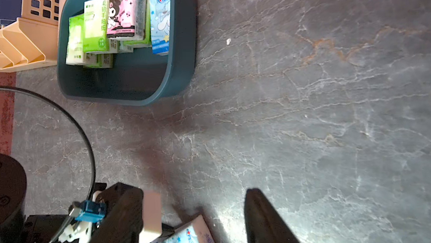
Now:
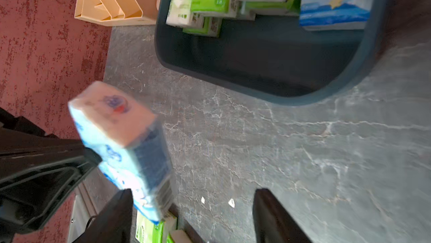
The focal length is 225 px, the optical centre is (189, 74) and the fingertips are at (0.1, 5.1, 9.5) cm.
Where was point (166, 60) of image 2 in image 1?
[72, 94]
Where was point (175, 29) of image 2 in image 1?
[75, 67]
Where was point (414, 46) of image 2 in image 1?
[209, 57]
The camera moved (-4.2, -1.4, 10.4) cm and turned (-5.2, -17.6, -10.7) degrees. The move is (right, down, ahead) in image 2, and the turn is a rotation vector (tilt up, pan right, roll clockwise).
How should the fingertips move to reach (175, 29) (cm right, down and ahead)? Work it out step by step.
In image 1: (75, 67)
Lens distortion: small
With the camera's turn undone = (75, 67) rotated by (5.2, 17.6, 10.7) degrees = (156, 35)
Disparity in x = 156 - 175 = -19 px
Pixels from centre = 156 - 189 = -33 px
Depth = (focal length * move right - pixels from centre * move ahead) / disparity = (225 * (-4.2) - (-33) * 10.4) / (-19) = (-945 - (-343.2)) / (-19) = -601.8 / (-19) = 31.7 cm
Right of the camera ~ -1.9 cm
Down from the camera ~ -5.9 cm
Offset = (right, down, depth) - fingertips = (-1.9, -5.9, 31.7) - (0.1, 5.1, 9.5) = (-2.0, -11.0, 22.2) cm
If I closed now, would that point be between the fingertips? no
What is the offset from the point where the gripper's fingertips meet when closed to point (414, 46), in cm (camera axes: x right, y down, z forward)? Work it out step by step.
In image 1: (209, 57)
Lens distortion: small
With the camera's turn undone = (209, 57) rotated by (5.2, 17.6, 10.7) degrees = (289, 45)
Disparity in x = 289 - 414 = -125 px
Pixels from centre = 289 - 189 = 100 px
Depth = (focal length * move right - pixels from centre * move ahead) / disparity = (225 * (-4.2) - 100 * 10.4) / (-125) = (-945 - 1040) / (-125) = -1985 / (-125) = 15.9 cm
Right of the camera ~ 16.0 cm
Down from the camera ~ -1.8 cm
Offset = (right, down, depth) - fingertips = (16.0, -1.8, 15.9) - (0.1, 5.1, 9.5) = (15.9, -6.9, 6.4) cm
If I closed now, would that point be between the fingertips? no
